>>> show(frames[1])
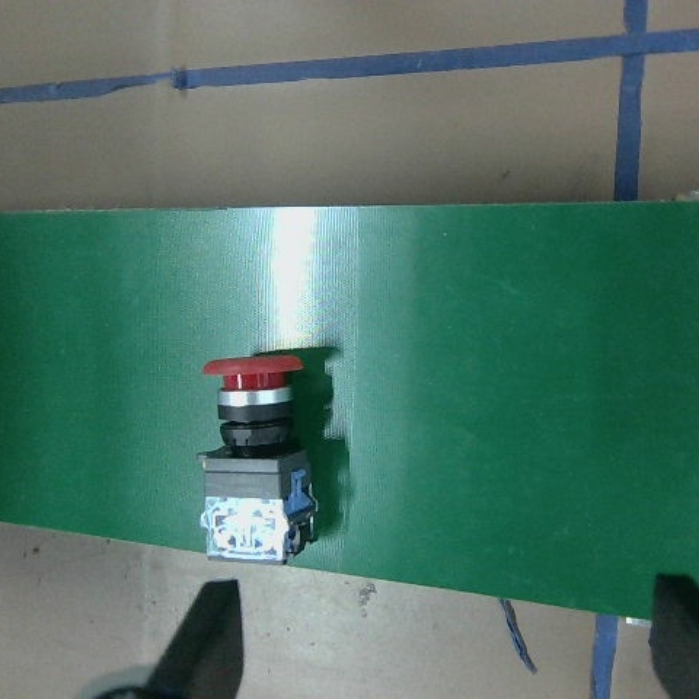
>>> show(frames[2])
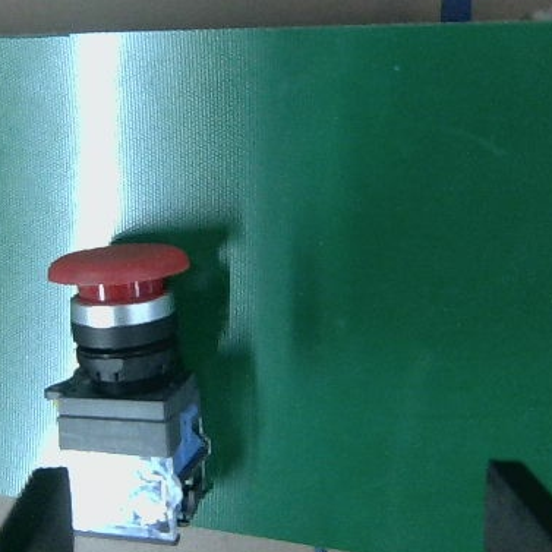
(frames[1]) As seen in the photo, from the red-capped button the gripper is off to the right.
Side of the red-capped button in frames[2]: left.
